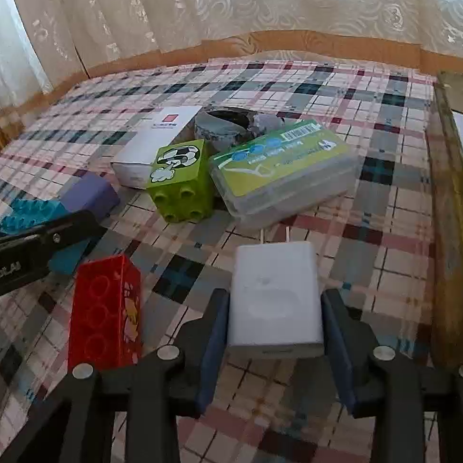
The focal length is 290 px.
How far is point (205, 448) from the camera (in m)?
0.089
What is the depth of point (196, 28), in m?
0.320
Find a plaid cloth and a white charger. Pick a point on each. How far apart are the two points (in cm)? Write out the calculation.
Plaid cloth: at (274, 442), depth: about 9.0 cm
White charger: at (274, 320), depth: about 10.3 cm
Difference in the image plane: about 5.0 cm
Depth difference = 10.3 - 9.0 = 1.3 cm
Total distance = sqrt(difference in the image plane^2 + depth difference^2) = sqrt(5.0^2 + 1.3^2) = 5.2 cm
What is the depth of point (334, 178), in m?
0.157
